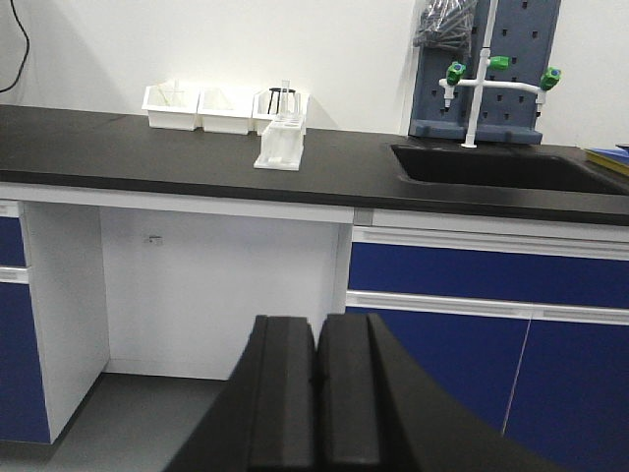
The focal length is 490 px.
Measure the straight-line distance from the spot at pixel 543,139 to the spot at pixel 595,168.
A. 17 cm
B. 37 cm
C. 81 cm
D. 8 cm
B. 37 cm
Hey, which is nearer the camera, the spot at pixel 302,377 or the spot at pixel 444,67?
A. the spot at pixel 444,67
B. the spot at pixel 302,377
B. the spot at pixel 302,377
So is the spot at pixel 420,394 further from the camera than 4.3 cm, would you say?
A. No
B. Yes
B. Yes
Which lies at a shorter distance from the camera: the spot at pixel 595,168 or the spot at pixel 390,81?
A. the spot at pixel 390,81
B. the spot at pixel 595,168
B. the spot at pixel 595,168
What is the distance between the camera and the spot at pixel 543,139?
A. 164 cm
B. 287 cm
A. 164 cm
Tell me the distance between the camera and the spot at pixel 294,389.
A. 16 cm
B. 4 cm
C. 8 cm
C. 8 cm
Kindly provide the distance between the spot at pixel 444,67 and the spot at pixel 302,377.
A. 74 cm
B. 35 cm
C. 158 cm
C. 158 cm
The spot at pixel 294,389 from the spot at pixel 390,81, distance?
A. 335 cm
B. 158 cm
B. 158 cm
